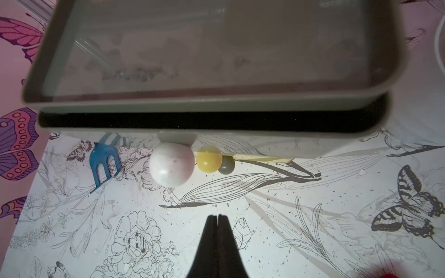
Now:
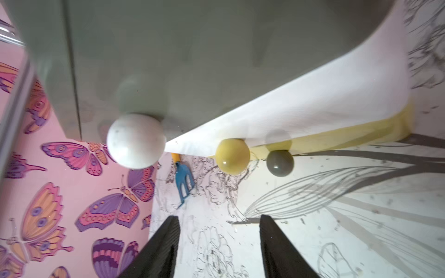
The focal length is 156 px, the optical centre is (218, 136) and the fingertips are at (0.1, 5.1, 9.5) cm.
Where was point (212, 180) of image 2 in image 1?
[148, 166]
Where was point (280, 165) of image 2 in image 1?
[227, 166]
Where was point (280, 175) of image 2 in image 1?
[224, 173]
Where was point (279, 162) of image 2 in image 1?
[227, 164]
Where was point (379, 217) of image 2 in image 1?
[268, 202]
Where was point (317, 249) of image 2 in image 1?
[234, 222]
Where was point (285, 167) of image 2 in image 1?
[229, 168]
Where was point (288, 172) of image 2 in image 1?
[230, 172]
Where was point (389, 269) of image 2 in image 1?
[267, 229]
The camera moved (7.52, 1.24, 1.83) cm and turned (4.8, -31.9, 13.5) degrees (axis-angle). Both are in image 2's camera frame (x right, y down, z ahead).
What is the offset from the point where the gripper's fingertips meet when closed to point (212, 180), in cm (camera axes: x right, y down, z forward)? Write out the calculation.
Match in image 1: (148, 166)
Lens distortion: small
With the camera's turn undone = (148, 166) rotated by (-4.8, 31.9, -13.5) degrees = (248, 182)
Disparity in x = 248 - 212 = 36 px
Pixels from centre = 248 - 218 = 30 px
Depth = (focal length · move right - pixels from centre · move ahead) / disparity = (156 · 7.52 - 30 · 1.83) / 36 = (1173.12 - 54.9) / 36 = 1118.22 / 36 = 31.1 cm
Right of the camera ≈ -1.3 cm
Down from the camera ≈ 8.1 cm
Offset = (right, down, depth) - fingertips = (-1.3, 8.1, 31.1) - (0.1, 5.1, 9.5) = (-1.4, 3.0, 21.6) cm
Between the fingers? no
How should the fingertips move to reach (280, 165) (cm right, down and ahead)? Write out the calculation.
Match in image 1: (227, 166)
Lens distortion: small
With the camera's turn undone = (227, 166) rotated by (-4.8, 31.9, -13.5) degrees = (340, 173)
Disparity in x = 340 - 280 = 60 px
Pixels from centre = 340 - 218 = 122 px
Depth = (focal length · move right - pixels from centre · move ahead) / disparity = (156 · 7.52 - 122 · 1.83) / 60 = (1173.12 - 223.26) / 60 = 949.86 / 60 = 15.8 cm
Right of the camera ≈ 6.2 cm
Down from the camera ≈ 2.7 cm
Offset = (right, down, depth) - fingertips = (6.2, 2.7, 15.8) - (0.1, 5.1, 9.5) = (6.1, -2.4, 6.3) cm
Between the fingers? no
